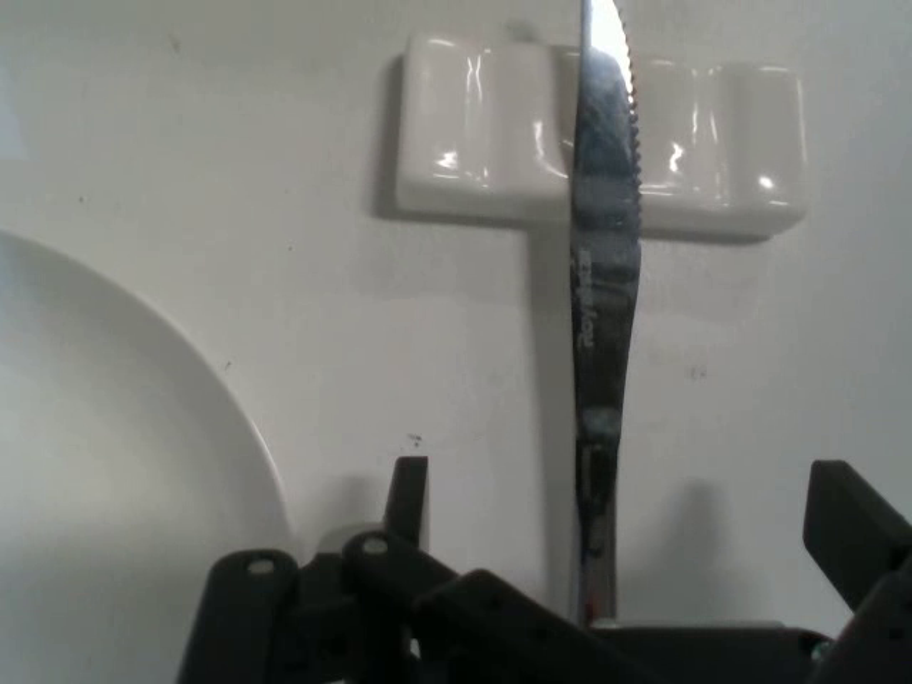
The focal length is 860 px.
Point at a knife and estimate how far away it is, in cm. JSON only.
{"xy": [606, 160], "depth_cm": 20.1}
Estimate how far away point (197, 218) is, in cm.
21.0
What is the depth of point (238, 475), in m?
0.193
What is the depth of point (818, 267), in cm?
22.7
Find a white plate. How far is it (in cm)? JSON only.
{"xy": [137, 478], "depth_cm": 19.8}
